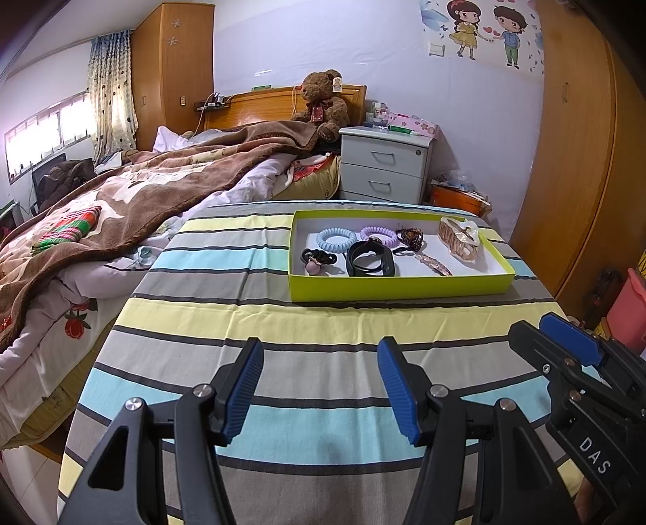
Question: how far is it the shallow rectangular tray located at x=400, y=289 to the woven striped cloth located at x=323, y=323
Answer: about 0.084 metres

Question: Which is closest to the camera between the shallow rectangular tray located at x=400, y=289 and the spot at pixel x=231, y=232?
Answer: the shallow rectangular tray located at x=400, y=289

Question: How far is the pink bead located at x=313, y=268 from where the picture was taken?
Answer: about 0.272 metres

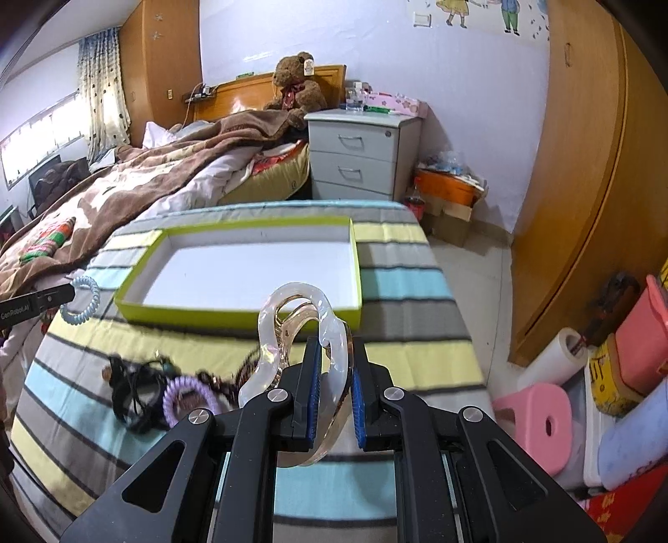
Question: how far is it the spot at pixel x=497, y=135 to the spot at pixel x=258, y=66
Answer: about 1.593 metres

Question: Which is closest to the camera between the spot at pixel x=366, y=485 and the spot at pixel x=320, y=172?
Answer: the spot at pixel x=366, y=485

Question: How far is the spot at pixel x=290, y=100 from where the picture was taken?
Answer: about 1.007 metres

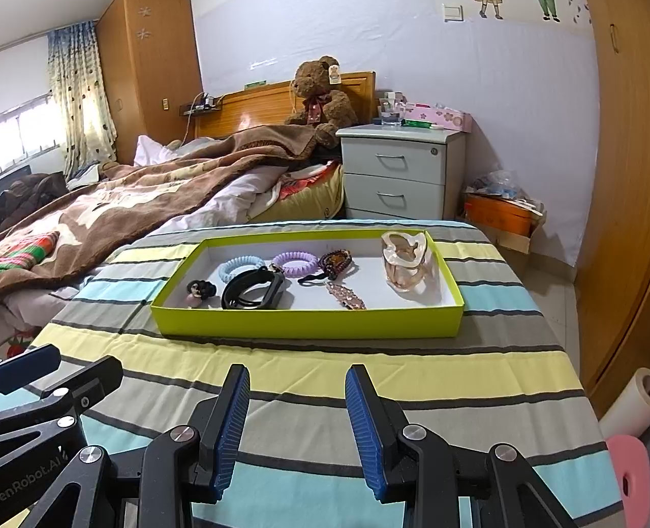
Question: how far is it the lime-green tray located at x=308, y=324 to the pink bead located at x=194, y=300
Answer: about 0.129 metres

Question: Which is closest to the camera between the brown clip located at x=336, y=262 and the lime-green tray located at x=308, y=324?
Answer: the lime-green tray

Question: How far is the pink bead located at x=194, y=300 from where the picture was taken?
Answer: about 0.297 metres

